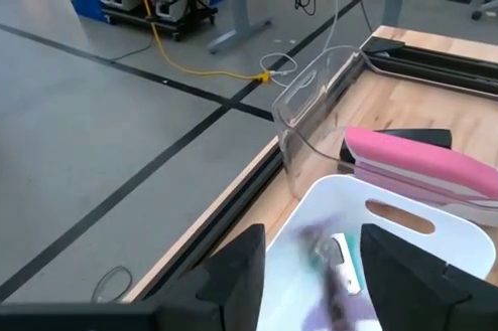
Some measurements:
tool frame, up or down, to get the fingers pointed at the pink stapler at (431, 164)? down
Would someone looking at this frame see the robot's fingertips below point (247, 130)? yes
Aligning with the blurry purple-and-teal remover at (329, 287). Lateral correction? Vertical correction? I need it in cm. right 2.7; down 12.7
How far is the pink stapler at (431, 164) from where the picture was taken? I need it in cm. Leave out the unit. 29.8
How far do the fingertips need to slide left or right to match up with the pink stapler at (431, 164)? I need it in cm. right 12.3
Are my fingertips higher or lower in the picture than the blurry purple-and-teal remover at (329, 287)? higher
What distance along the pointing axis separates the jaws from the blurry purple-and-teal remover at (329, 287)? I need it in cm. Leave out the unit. 14.1
